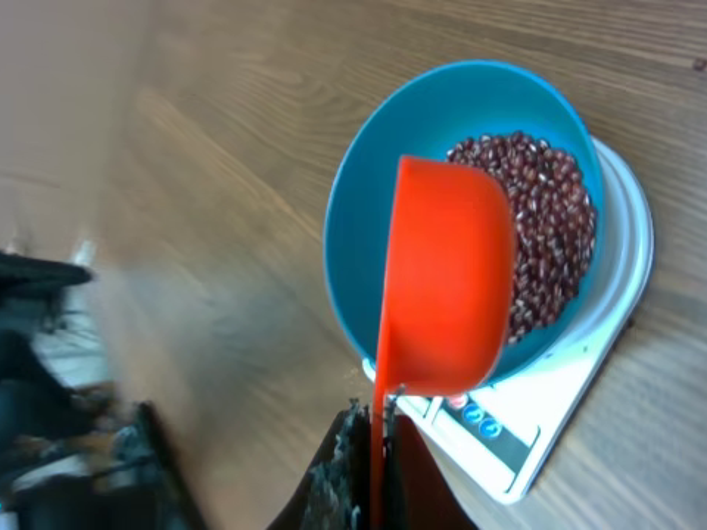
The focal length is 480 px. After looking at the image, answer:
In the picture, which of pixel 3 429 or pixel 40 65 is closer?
pixel 3 429

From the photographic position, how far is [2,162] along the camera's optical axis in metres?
0.816

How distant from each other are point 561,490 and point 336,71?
1.329 ft

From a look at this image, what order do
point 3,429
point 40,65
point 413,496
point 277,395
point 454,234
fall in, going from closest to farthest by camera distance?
point 413,496 < point 454,234 < point 3,429 < point 277,395 < point 40,65

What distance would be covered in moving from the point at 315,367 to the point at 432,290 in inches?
14.23

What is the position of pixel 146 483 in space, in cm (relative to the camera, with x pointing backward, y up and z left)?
(-58.2, -25.9, 24.4)

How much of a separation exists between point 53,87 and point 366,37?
2.016 ft

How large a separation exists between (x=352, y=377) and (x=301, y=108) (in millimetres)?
282

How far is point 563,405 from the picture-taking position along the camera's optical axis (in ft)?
0.859

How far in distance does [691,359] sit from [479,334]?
0.668ft

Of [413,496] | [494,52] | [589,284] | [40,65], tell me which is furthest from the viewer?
[40,65]

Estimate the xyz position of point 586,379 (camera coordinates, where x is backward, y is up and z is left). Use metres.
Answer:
(-0.256, -0.063, -0.130)

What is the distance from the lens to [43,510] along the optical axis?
1.559ft

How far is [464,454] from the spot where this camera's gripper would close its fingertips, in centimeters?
24.3

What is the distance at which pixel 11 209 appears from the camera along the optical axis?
0.859m

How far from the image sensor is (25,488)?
18.99 inches

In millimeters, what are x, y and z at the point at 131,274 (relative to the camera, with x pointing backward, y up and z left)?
(-780, -15, 349)

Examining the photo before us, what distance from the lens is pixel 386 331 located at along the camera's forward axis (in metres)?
0.100

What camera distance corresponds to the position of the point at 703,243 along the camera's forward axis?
0.239 metres

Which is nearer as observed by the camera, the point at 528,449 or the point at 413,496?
the point at 413,496

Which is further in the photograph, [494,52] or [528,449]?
[494,52]

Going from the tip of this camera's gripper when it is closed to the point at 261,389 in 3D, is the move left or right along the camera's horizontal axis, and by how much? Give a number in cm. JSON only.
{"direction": "left", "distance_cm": 10.1}

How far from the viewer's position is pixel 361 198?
0.305 metres

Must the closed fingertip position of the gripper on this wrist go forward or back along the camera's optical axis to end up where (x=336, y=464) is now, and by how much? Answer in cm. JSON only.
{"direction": "back", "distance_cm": 2.4}

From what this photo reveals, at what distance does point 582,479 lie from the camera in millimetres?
270

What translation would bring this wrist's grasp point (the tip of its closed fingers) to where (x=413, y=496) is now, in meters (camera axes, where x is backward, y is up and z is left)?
(0.033, 0.004, -0.001)

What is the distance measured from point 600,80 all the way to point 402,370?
271 mm
